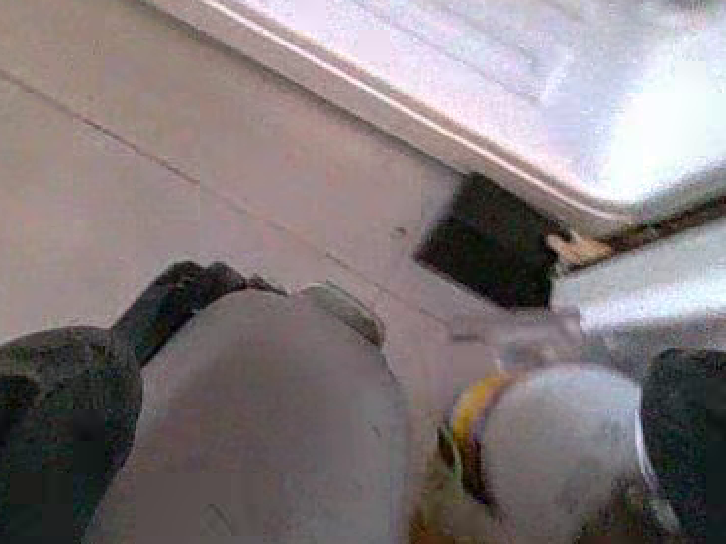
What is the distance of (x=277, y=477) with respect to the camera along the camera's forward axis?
116 millimetres

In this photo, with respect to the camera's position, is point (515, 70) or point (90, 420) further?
point (515, 70)

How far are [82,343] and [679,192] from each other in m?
0.340

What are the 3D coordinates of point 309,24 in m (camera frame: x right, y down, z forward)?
(-0.030, -0.134, 0.443)

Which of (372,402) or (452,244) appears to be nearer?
(372,402)

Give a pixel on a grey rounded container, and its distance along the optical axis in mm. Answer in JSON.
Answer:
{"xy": [228, 513], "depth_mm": 105}

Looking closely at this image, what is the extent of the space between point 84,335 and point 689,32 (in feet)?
1.359

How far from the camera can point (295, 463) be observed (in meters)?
0.121

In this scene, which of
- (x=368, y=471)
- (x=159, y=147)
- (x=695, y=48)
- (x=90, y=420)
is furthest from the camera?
(x=159, y=147)

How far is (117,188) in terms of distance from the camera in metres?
0.543

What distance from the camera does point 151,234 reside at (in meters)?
0.542

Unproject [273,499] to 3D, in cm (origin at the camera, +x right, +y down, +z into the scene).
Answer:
(-1.3, 3.2, 11.2)

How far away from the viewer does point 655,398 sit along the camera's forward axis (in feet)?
0.333

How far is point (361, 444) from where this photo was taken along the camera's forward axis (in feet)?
0.444

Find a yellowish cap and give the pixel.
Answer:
[477,410]

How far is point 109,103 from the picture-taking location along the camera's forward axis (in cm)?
54.2

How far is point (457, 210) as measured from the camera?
0.500 metres

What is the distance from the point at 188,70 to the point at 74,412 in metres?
0.492

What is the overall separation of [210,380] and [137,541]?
35 mm
